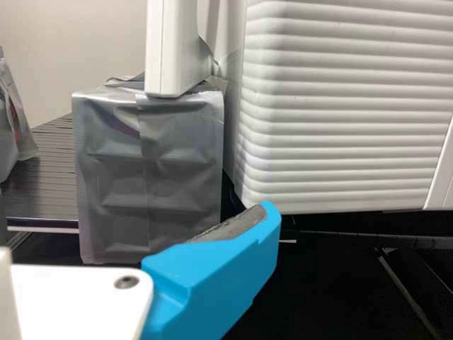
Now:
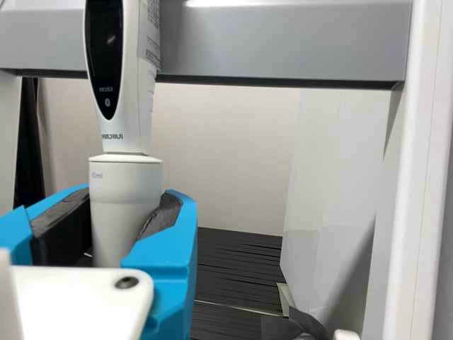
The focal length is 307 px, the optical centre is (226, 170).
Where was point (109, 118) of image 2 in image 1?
out of view
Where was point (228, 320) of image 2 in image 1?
hidden
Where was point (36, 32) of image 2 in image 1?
out of view
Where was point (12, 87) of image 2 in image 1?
out of view
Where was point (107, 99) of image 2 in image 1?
out of view
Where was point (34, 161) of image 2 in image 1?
out of view
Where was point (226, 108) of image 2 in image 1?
out of view
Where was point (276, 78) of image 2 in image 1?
out of view
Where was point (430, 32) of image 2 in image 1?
out of view
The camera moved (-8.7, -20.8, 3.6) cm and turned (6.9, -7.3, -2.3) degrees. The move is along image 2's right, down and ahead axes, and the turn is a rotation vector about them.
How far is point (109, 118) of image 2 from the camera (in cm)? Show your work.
Same point in image 1: out of view, so can't triangulate
Depth by eye ≈ 11.1 cm
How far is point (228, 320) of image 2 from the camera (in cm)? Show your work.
Same point in image 1: hidden, so can't triangulate
Depth by eye ≈ 46.3 cm
